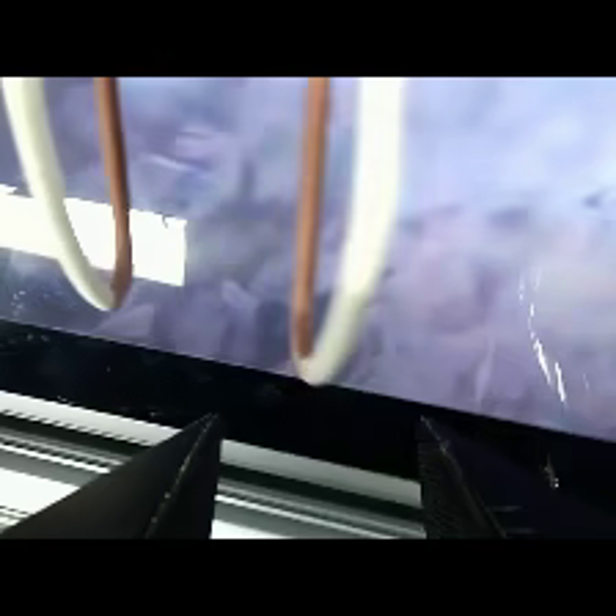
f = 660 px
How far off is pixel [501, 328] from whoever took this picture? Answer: 23.2 centimeters.
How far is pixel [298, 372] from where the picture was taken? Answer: 26.7 centimeters.
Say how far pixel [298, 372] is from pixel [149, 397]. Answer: 7.4 centimeters.
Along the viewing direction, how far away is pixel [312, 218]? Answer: 23.3 centimeters.
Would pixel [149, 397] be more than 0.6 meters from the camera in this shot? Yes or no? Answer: No.
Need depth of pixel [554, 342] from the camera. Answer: 22.9 centimeters.
